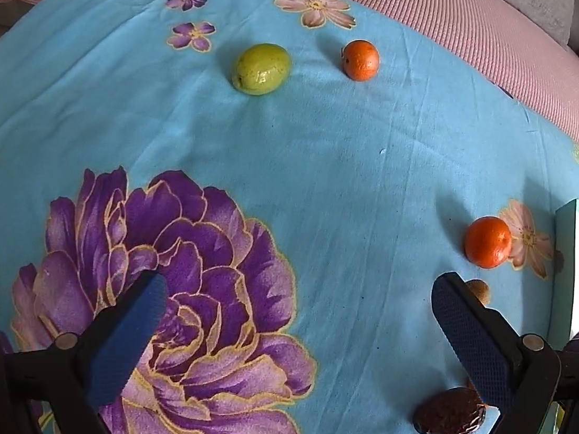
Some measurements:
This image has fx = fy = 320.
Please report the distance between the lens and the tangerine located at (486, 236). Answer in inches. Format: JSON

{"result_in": 7.8}

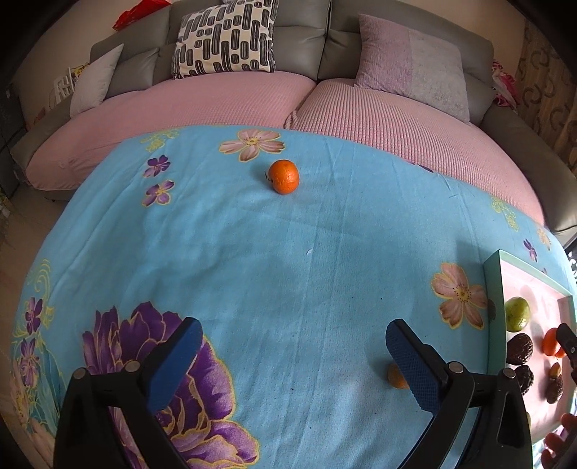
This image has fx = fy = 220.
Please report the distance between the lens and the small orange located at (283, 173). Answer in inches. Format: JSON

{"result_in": 8.2}

